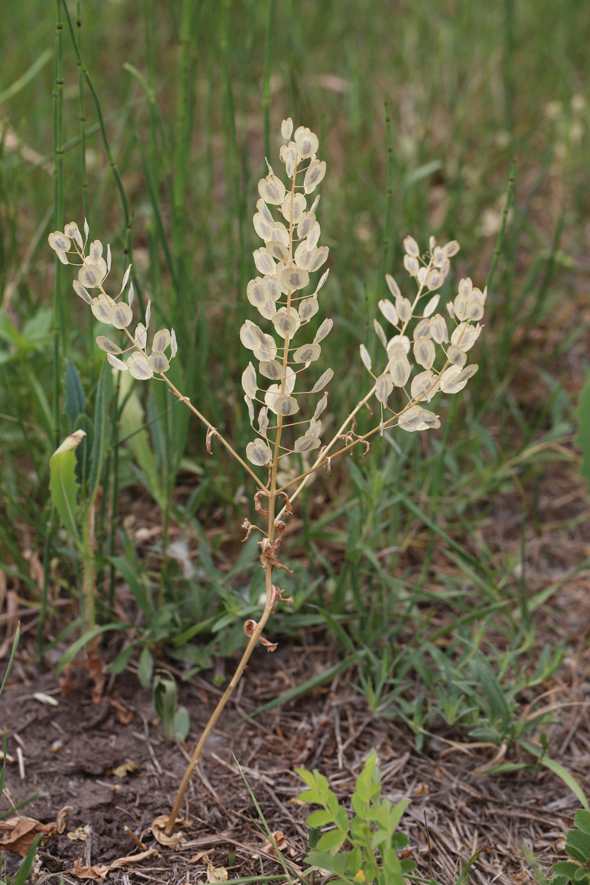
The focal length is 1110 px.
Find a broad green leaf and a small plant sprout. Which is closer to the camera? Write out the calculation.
Broad green leaf: at (66, 482), depth ≈ 58.4 cm
Small plant sprout: at (298, 352), depth ≈ 49.9 cm
Compare the depths: 49.9 < 58.4
Answer: small plant sprout
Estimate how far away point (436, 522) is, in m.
0.743
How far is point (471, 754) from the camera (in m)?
0.619
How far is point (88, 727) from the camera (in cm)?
61.8
